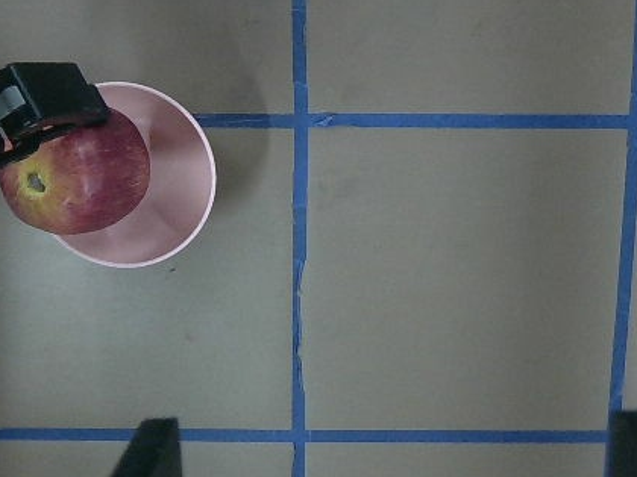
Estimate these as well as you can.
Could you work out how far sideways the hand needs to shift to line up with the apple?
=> 15.4 cm left.
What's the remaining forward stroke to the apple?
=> Approx. 23.2 cm.
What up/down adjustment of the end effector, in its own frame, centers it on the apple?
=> 3.3 cm up.
